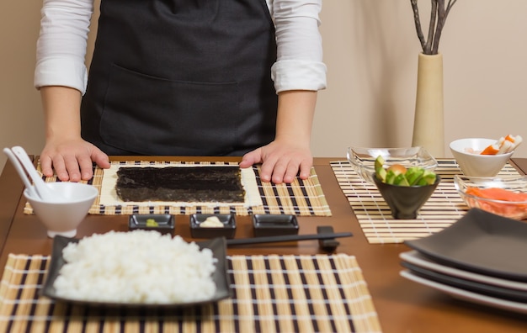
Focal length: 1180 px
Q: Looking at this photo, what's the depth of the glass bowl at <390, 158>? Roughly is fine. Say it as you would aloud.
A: One hundred ninety-three centimetres
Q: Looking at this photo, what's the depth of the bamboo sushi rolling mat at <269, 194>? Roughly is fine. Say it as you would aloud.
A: One hundred seventy-nine centimetres
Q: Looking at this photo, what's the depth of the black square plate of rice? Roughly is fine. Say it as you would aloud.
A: One hundred fifty centimetres
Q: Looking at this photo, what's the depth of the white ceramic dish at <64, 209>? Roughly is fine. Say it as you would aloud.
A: One hundred fifty-six centimetres
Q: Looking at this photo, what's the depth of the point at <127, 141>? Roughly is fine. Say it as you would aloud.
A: Two hundred twelve centimetres
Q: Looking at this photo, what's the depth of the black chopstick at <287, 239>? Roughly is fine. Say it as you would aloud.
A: One hundred fifty-seven centimetres
